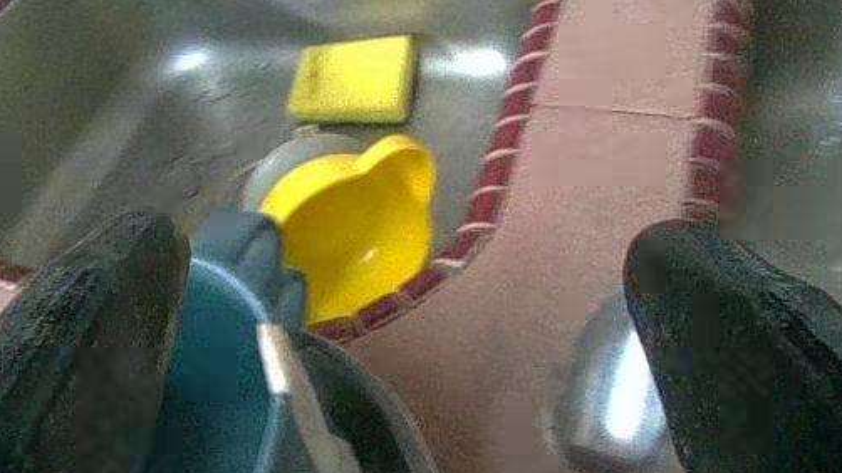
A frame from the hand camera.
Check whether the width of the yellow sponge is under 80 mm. No
